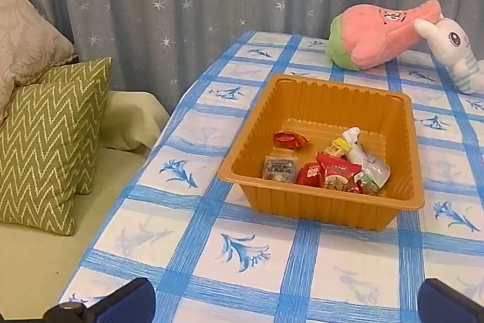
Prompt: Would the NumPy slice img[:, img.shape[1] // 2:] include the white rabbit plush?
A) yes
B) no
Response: A

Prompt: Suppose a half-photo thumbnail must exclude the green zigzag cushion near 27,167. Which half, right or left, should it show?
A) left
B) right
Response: B

